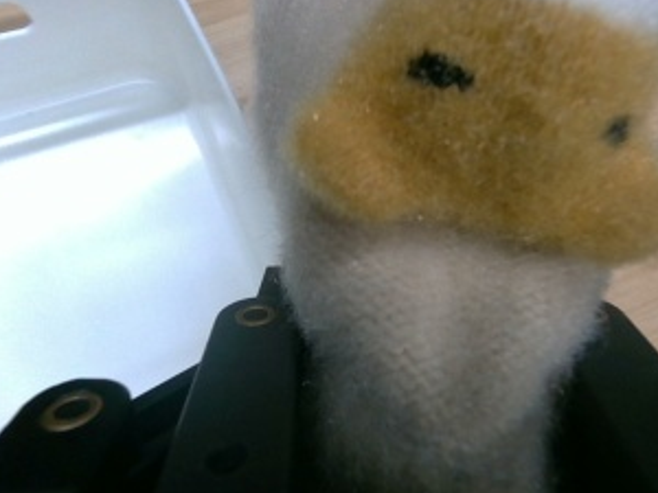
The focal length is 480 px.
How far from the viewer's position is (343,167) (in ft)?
0.21

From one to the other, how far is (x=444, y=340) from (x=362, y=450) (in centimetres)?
2.0

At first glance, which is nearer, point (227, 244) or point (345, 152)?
point (345, 152)

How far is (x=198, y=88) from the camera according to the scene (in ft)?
0.96

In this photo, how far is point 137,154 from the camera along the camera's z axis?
0.28 meters

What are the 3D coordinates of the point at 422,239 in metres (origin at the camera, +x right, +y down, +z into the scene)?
(0.013, -0.001, 0.065)

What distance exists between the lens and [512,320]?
6.1cm

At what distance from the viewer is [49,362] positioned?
0.845ft

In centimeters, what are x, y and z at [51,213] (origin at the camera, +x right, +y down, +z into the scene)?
(-15.0, -1.8, 26.8)

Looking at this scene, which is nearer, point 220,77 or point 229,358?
point 229,358

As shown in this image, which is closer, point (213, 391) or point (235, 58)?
point (213, 391)

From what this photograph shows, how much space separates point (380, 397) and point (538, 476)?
25mm

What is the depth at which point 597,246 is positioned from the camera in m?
0.06

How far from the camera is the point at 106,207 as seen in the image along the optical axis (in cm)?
27.3

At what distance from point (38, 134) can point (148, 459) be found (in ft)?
0.86

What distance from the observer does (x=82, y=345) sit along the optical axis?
26.0 centimetres

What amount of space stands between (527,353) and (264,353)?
0.04m

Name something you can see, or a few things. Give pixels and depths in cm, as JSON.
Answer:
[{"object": "soft toy", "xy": [477, 207], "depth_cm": 6.2}]
